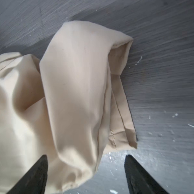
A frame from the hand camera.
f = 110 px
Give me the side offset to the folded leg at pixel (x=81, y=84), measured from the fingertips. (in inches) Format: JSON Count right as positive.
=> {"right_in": -0.3}
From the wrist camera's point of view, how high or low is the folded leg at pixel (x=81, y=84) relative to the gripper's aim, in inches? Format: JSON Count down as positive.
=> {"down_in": -1.8}
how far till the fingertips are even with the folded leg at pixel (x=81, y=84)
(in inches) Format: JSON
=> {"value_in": 2.0}
